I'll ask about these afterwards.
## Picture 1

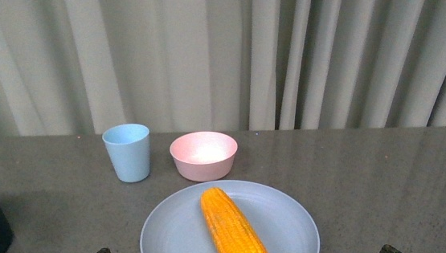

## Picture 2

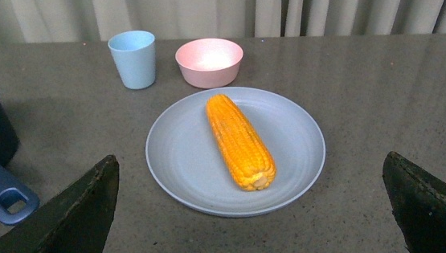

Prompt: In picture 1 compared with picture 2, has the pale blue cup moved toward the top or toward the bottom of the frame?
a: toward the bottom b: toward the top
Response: a

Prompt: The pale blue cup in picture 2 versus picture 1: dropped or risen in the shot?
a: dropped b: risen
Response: b

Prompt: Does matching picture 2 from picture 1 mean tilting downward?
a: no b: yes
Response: b

